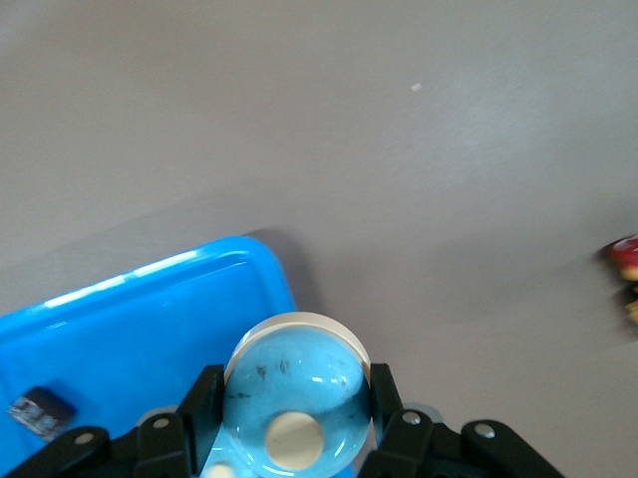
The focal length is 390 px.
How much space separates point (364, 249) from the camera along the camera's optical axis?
1.052 ft

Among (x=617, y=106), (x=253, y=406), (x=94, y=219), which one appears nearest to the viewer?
(x=253, y=406)

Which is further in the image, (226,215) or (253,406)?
(226,215)

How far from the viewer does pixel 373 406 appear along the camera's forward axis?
140mm

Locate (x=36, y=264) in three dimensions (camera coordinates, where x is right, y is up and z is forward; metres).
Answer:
(-0.263, -0.022, 0.353)

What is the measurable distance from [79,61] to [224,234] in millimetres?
197

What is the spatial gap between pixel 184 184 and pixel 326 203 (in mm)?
123

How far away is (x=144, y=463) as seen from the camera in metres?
0.09

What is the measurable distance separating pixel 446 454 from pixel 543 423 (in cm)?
27.8

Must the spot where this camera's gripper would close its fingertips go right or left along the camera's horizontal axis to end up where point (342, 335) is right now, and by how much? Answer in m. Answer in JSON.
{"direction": "right", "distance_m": 0.019}

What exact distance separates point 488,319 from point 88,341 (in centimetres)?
35.4

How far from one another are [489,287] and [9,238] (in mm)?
430

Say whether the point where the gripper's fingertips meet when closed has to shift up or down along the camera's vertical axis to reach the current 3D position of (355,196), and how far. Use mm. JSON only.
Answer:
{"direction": "up", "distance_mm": 96}

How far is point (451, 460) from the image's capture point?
10.2 cm

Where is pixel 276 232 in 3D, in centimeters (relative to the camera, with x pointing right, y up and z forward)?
(-3.8, 0.7, 32.7)

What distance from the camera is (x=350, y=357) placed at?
147 mm

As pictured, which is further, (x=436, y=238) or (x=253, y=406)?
(x=436, y=238)

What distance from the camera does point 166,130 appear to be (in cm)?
32.9

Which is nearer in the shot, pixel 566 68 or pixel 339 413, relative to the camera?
pixel 339 413

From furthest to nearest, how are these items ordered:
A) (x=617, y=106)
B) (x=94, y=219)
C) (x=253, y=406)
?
(x=94, y=219) → (x=617, y=106) → (x=253, y=406)

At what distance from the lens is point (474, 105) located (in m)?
0.30

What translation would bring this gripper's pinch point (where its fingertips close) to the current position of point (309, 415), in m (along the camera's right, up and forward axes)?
(0.007, 0.000, -0.033)

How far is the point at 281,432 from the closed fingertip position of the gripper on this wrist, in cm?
3.5

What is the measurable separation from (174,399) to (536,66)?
0.41 m

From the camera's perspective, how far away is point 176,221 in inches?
13.19

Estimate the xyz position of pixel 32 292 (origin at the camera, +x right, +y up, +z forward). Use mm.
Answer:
(-269, -48, 356)

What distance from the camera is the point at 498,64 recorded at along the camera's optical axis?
0.30 meters
